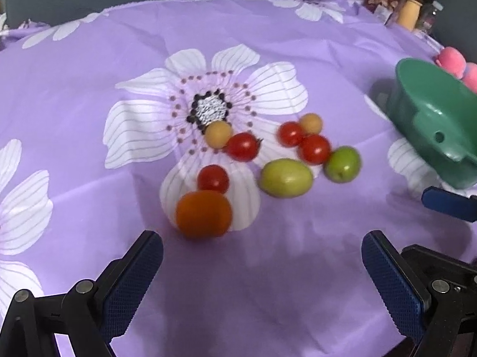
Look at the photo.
> For the longest reach from an image edge to the purple cloth at [76, 149], should the arm enter from the left or right edge?
right
> Working left-to-right across the frame, which of the red tomato at [213, 177] and the green fruit at [285, 177] gets handled last, the red tomato at [213, 177] or the green fruit at [285, 177]?
the green fruit
> In standard image coordinates, is the x value of the purple cloth at [76, 149] greater than half the image width?
no
